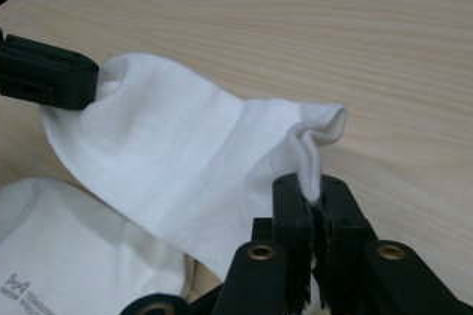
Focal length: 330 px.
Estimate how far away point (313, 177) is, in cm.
10.2
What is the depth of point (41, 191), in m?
0.21
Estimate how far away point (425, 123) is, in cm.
18.5
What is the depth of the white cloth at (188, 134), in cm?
17.8
